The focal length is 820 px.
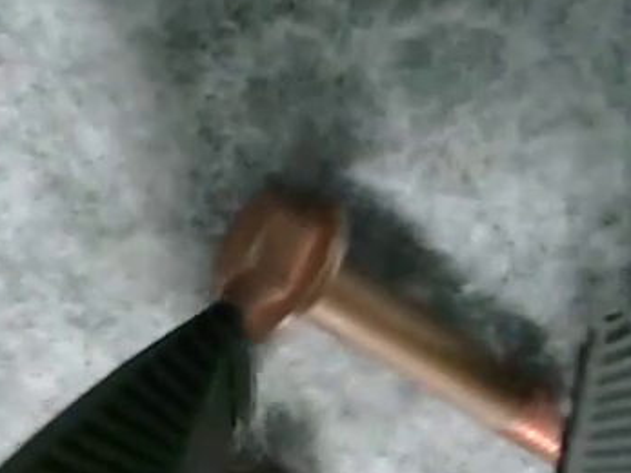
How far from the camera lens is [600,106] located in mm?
101

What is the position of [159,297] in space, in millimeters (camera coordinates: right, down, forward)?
(-21, 8, 112)

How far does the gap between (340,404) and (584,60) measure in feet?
0.19

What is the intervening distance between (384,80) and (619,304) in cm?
4.6

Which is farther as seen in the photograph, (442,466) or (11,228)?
(442,466)

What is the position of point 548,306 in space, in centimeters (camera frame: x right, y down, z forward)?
(3.2, 0.9, 11.4)

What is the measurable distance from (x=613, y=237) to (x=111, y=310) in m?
0.07

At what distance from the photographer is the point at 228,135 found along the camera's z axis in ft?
0.33

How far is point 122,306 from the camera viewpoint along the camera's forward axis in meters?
0.11

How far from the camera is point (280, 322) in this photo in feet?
0.36

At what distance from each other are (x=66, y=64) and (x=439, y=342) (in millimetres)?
60

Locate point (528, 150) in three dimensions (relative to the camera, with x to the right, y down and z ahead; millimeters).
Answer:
(26, -11, 103)

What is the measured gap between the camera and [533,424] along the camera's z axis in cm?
11.8

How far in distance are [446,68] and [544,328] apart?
40mm

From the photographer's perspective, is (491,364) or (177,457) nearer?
(177,457)

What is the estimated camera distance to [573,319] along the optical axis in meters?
0.12

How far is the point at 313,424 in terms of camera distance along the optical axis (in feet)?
0.40

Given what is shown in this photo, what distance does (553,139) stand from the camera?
102 mm

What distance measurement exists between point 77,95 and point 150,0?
0.01 m

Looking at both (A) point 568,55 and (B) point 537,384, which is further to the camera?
(B) point 537,384

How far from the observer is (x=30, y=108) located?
9.8 cm
